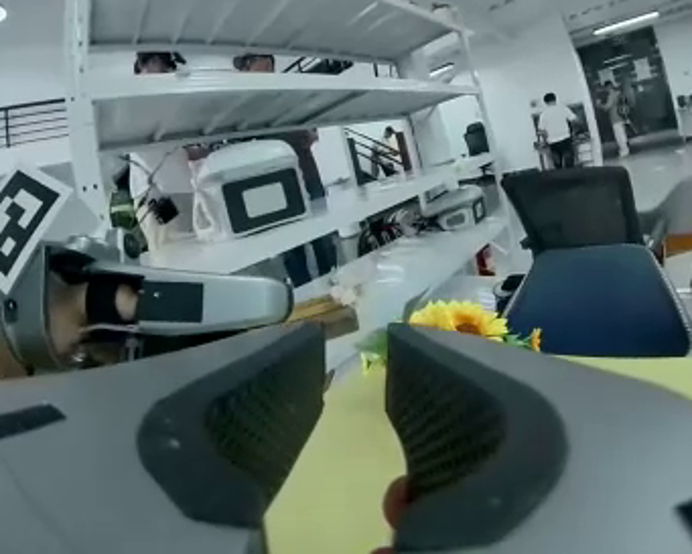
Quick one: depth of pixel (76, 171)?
around 1.5 feet

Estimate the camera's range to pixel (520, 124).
around 13.9 feet

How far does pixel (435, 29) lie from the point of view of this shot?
around 4.4 feet

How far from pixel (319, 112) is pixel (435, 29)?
around 3.1 feet

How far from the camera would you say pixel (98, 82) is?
around 1.4 feet

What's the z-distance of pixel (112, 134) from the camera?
around 2.6 feet

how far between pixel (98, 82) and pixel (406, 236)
around 5.9 feet

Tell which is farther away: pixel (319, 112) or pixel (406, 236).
pixel (406, 236)

